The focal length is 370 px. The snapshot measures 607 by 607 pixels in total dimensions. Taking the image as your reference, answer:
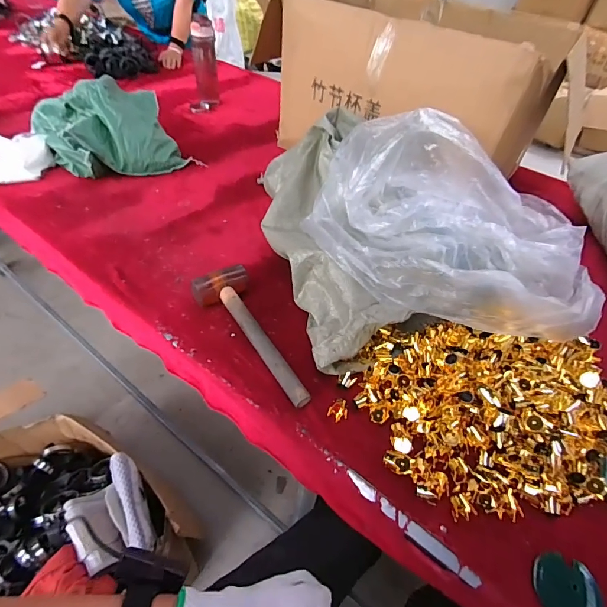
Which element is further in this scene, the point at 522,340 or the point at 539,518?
the point at 522,340

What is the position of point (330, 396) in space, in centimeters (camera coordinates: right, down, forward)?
(4.3, 14.7, 56.8)

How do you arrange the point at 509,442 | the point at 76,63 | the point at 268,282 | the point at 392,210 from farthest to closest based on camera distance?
the point at 76,63 → the point at 268,282 → the point at 392,210 → the point at 509,442

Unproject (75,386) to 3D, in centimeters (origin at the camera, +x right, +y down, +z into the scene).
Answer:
(-83.8, 31.2, 135.0)

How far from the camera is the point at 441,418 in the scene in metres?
0.531

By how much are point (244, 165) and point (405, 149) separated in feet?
2.128

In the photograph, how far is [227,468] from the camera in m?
1.190

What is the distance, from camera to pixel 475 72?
32.02 inches

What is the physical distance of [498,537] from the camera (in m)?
0.440

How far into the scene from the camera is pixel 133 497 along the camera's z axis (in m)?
0.716

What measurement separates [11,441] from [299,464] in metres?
0.779

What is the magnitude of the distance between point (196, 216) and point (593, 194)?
102.4 cm

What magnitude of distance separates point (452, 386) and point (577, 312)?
23.4 centimetres

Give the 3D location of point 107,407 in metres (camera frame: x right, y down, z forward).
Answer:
(-0.714, 0.384, 1.330)

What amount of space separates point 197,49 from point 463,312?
4.291 feet

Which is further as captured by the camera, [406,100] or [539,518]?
[406,100]

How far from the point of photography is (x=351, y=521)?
48.3cm

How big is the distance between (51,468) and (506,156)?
4.466ft

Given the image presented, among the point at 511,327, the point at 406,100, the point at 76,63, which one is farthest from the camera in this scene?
the point at 76,63

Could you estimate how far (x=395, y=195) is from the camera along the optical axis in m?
0.764

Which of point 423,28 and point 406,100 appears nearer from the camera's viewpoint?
point 423,28

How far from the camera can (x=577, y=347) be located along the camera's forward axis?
0.650 m

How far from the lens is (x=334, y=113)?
873mm
